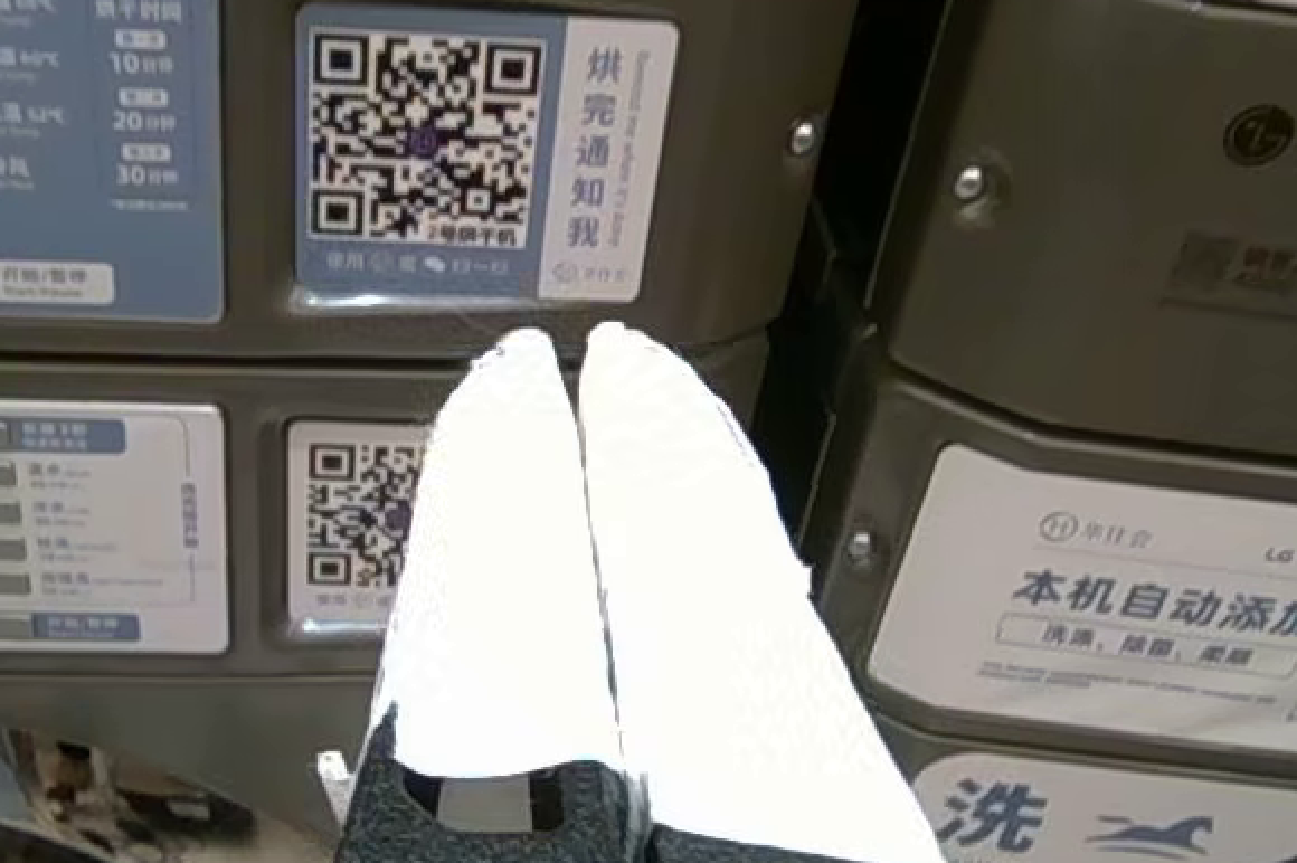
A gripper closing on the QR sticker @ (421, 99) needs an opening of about 6.2 cm.
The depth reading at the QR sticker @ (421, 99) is 38.4 cm.
